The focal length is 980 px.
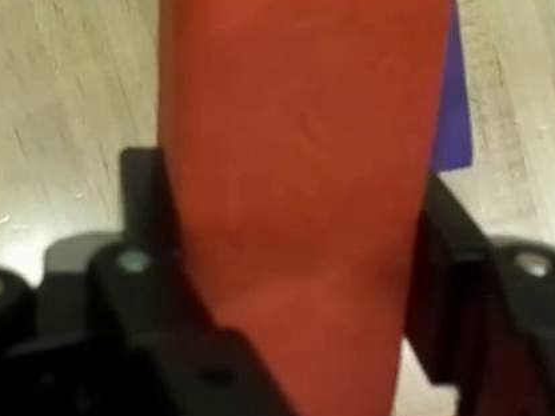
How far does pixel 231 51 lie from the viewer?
12.9cm

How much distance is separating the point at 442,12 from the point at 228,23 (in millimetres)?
28

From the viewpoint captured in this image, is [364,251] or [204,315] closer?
[204,315]

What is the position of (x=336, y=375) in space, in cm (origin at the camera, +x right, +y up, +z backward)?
(0.8, -2.5, -15.6)

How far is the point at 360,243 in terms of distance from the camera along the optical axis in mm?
147

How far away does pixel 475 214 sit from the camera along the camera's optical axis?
0.455 meters

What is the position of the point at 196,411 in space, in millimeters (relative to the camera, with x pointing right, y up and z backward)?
(-8, -19, -92)

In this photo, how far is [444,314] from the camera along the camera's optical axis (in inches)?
5.69

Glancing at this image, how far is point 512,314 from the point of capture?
12.1 cm

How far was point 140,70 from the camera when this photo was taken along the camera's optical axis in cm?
43.2

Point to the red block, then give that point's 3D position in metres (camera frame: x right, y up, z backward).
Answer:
[304,80], at (0.003, 0.017, -0.133)

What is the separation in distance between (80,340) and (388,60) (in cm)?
5.5

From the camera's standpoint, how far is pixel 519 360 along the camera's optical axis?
113 mm

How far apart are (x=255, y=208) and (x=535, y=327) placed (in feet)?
0.137

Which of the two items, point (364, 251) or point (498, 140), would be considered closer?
point (364, 251)

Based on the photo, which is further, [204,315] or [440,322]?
[440,322]

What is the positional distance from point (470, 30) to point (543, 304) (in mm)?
319

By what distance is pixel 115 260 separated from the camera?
0.124m
